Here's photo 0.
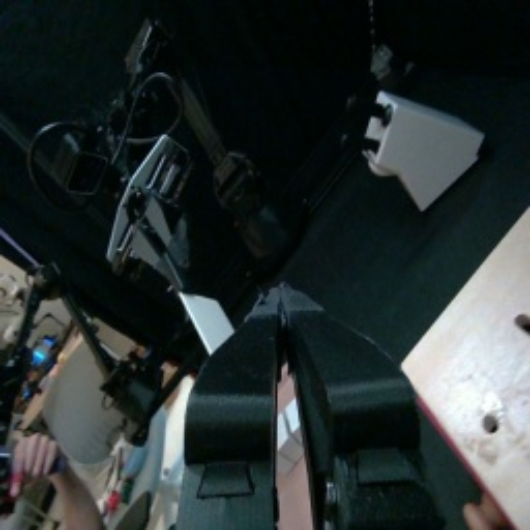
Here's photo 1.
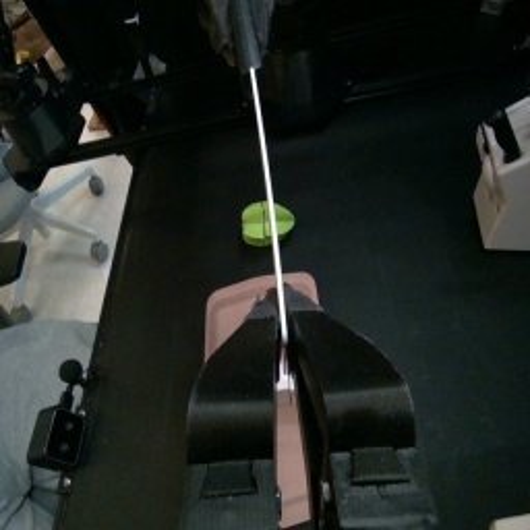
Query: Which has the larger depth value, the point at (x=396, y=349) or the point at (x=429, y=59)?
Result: point at (x=429, y=59)
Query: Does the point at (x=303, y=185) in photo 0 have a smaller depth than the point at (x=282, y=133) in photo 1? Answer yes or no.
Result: No
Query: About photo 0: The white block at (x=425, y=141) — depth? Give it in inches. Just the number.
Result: 17.6
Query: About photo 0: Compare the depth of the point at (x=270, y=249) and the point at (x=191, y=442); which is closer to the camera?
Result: point at (x=191, y=442)
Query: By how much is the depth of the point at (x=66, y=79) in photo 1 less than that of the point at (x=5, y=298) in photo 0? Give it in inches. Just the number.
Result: 72.1
